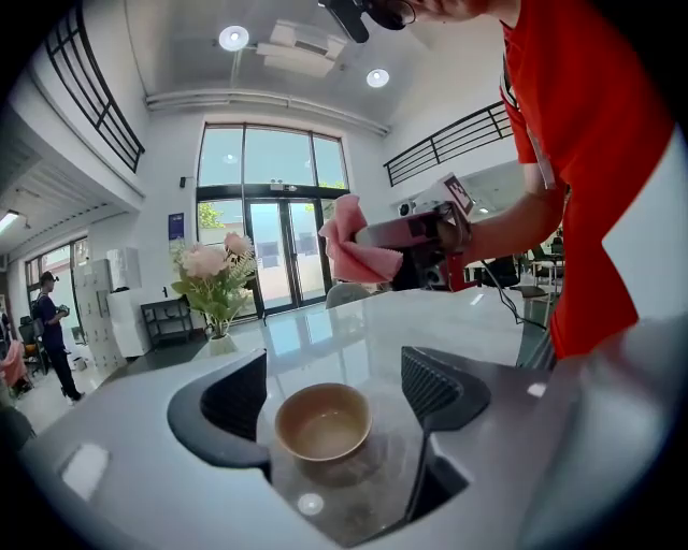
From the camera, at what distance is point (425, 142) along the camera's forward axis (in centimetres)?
326.0

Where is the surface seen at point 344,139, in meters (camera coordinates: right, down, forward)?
(0.134, -3.829, 3.871)

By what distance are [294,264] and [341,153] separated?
3506mm

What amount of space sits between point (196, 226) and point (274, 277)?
183.0 centimetres

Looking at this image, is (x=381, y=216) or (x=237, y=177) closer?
(x=237, y=177)

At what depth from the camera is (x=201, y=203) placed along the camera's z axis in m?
2.421

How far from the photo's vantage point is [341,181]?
4.091m

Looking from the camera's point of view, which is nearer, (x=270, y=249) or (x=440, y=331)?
(x=440, y=331)

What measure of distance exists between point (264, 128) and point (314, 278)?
3.941 metres

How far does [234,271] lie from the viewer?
261 millimetres

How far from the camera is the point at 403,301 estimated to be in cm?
73.6

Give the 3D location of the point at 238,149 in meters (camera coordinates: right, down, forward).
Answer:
(-2.242, -2.710, 2.711)

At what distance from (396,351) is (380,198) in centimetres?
482.9

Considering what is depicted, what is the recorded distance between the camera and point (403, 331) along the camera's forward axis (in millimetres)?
467

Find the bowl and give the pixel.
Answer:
(321, 422)

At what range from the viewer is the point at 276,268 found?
127.81 inches

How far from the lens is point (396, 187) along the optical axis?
436.8cm

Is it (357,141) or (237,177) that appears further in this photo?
(357,141)
